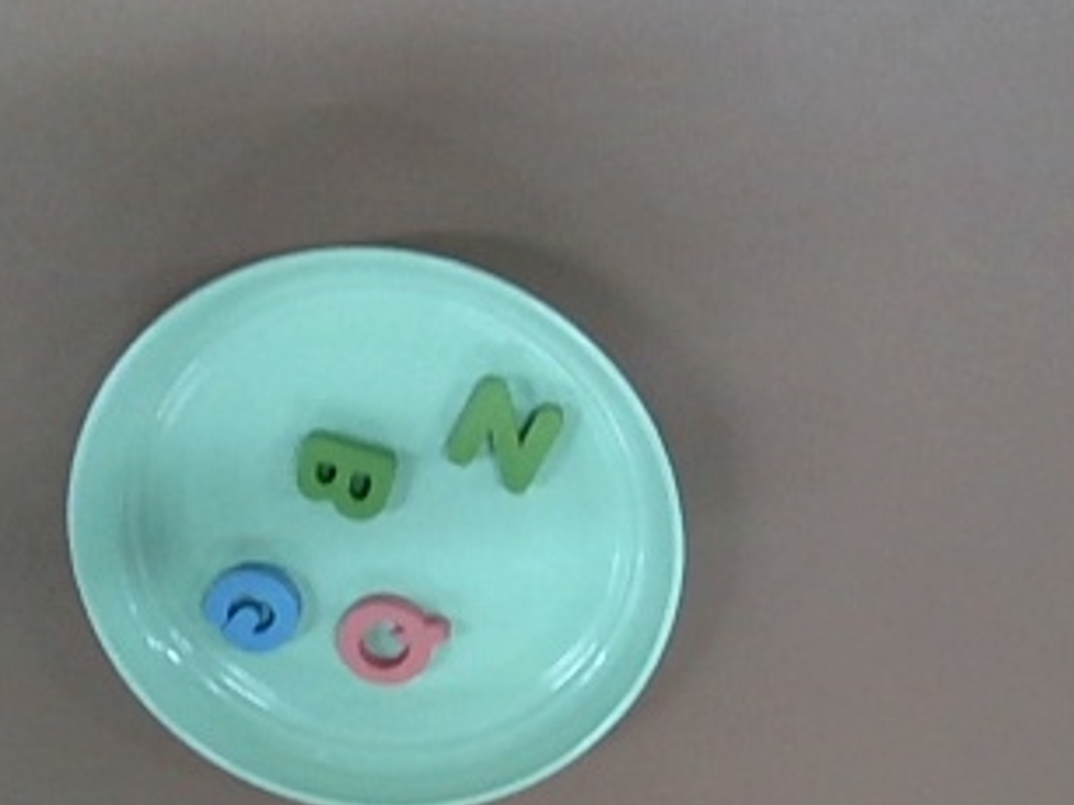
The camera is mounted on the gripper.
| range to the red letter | 47 cm |
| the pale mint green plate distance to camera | 44 cm |
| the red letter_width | 3 cm |
